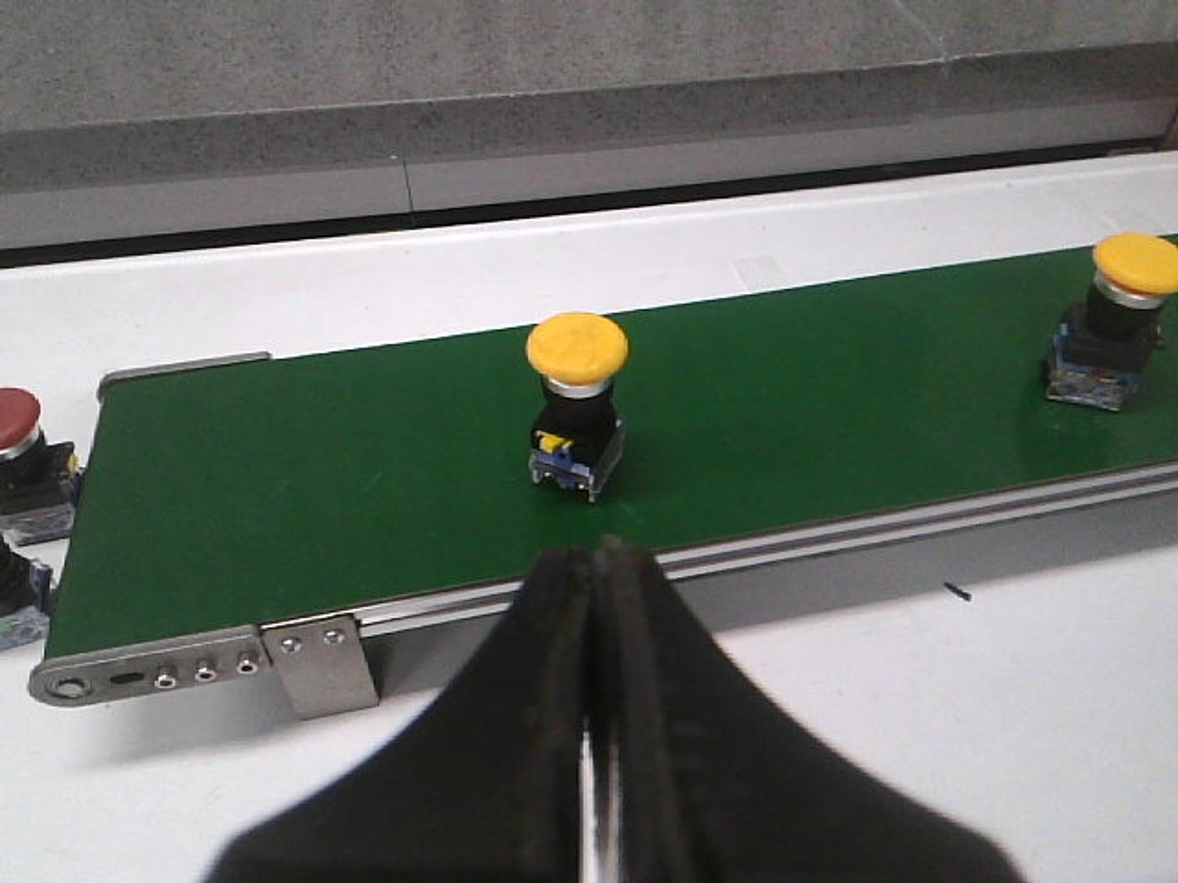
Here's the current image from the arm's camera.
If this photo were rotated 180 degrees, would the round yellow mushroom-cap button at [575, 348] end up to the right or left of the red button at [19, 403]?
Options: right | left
left
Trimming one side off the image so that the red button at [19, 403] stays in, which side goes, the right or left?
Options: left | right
right
